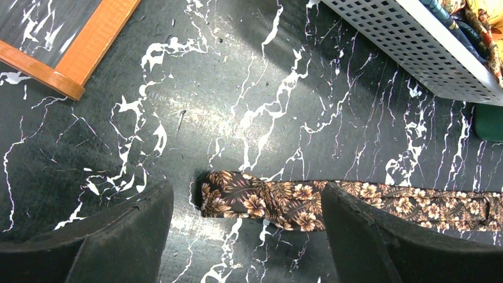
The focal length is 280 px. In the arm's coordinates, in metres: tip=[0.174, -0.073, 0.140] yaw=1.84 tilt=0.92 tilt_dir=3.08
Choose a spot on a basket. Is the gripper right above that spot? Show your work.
Basket: pixel (395, 22)
Spot straight below the gripper: (194, 171)
Gap right in the picture ≈ 0.185 m
Gap up in the picture ≈ 0.148 m
Picture right, in the arm's axes = (cos(yaw), sin(yaw)) = (cos(1.84), sin(1.84)) = (-0.266, 0.964)
Picture up, in the arm's axes = (-sin(yaw), cos(yaw)) = (-0.964, -0.266)
Move = gap right · picture right + gap up · picture up = 0.185 · (-0.266, 0.964) + 0.148 · (-0.964, -0.266) = (-0.192, 0.139) m
Goal = tip + move = (0.174, -0.073) + (-0.192, 0.139) = (-0.018, 0.066) m
Distance to move = √((-0.192)² + 0.139²) = 0.237 m
Lined up (within 0.02 m)? 0.237 ≥ 0.02, so no
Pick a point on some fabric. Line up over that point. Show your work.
Fabric: pixel (243, 197)
Spot straight below the gripper: (194, 171)
Gap right in the picture ≈ 0.030 m
Gap up in the picture ≈ -0.019 m
Picture right, in the arm's axes = (cos(yaw), sin(yaw)) = (cos(1.84), sin(1.84)) = (-0.266, 0.964)
Picture up, in the arm's axes = (-sin(yaw), cos(yaw)) = (-0.964, -0.266)
Move = gap right · picture right + gap up · picture up = 0.030 · (-0.266, 0.964) + (-0.019) · (-0.964, -0.266) = (0.010, 0.034) m
Goal = tip + move = (0.174, -0.073) + (0.010, 0.034) = (0.184, -0.039) m
Distance to move = √(0.010² + 0.034²) = 0.035 m
Lined up before the move (within 0.02 m)? 0.035 ≥ 0.02, so no
